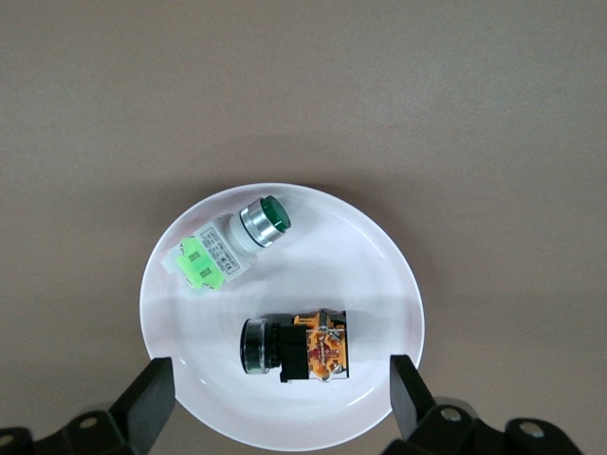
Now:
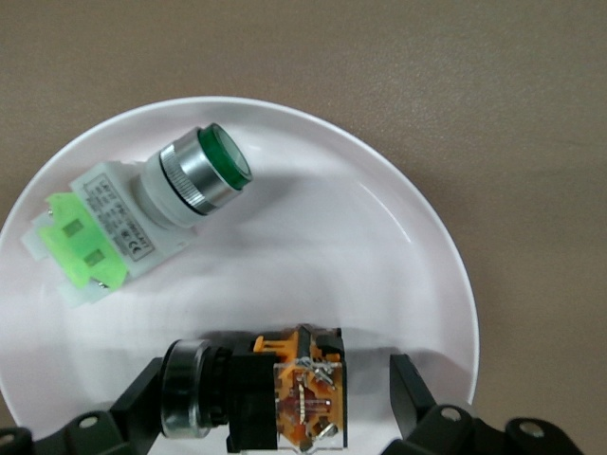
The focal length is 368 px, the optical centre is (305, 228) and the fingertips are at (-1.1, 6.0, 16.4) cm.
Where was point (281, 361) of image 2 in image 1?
[310, 328]
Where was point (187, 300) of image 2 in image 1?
[253, 294]
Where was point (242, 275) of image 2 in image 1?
[285, 279]
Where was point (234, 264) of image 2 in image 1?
[281, 273]
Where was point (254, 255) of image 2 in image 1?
[292, 267]
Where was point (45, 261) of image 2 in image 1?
[175, 274]
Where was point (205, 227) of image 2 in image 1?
[262, 251]
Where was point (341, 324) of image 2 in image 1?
[345, 307]
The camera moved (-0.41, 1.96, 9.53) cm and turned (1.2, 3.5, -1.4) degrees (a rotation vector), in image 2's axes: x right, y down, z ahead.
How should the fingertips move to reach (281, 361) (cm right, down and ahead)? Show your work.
Match in image 1: (310, 328)
Lens distortion: small
Without the rotation = (310, 328) rotated by (-1.2, -3.5, 1.4) degrees = (285, 336)
Parallax in y = 336 - 361 = -25 px
Pixels from centre = 336 - 228 = 108 px
Depth = (focal length × move down - pixels from centre × move ahead) / parallax = (368 × 1.96 - 108 × 9.53) / (-25) = (721.28 - 1029.24) / (-25) = -307.96 / (-25) = 12.3 cm
Right of the camera = (x - centre x) × depth / focal length = (281 - 305) × 12.3 / 368 = -0.8 cm
Down from the camera = (y - centre y) × depth / focal length = (361 - 228) × 12.3 / 368 = 4.4 cm
From the fingertips = (right, down, depth) - fingertips = (-0.8, 4.4, 12.3) - (-1.1, 6.0, 16.4) = (0.3, -1.6, -4.1) cm
Between the fingers? no
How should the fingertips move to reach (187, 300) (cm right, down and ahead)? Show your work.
Match in image 1: (253, 294)
Lens distortion: small
Without the rotation = (253, 294) rotated by (-1.2, -3.5, 1.4) degrees = (228, 301)
Parallax in x = 228 - 187 = 41 px
Pixels from centre = 228 - 305 = -77 px
Depth = (focal length × move right - pixels from centre × move ahead) / parallax = (368 × (-0.41) - (-77) × 9.53) / 41 = (-150.88 - (-733.81)) / 41 = 582.93 / 41 = 14.2 cm
Right of the camera = (x - centre x) × depth / focal length = (187 - 305) × 14.2 / 368 = -4.6 cm
Down from the camera = (y - centre y) × depth / focal length = (300 - 228) × 14.2 / 368 = 2.8 cm
From the fingertips = (right, down, depth) - fingertips = (-4.6, 2.8, 14.2) - (-1.1, 6.0, 16.4) = (-3.5, -3.2, -2.2) cm
Between the fingers? no
